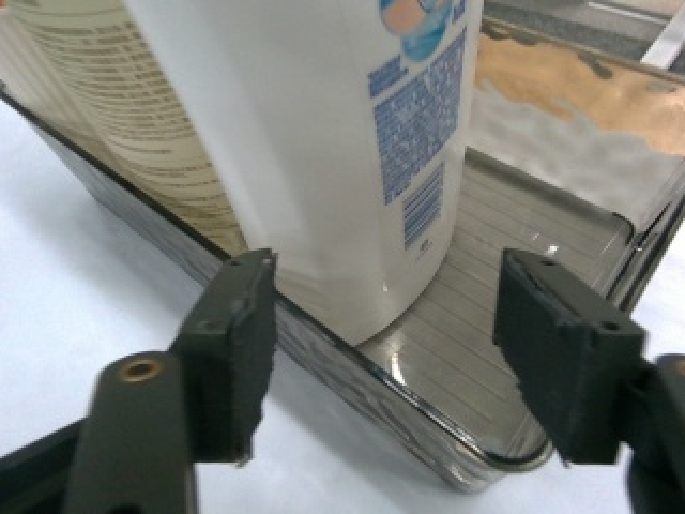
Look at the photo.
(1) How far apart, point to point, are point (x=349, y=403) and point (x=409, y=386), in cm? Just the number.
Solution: 2.6
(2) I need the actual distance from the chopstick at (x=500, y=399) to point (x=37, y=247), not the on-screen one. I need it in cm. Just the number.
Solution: no chopstick visible
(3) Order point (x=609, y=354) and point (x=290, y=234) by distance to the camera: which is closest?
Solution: point (x=609, y=354)
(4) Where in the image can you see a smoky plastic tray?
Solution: (x=579, y=138)
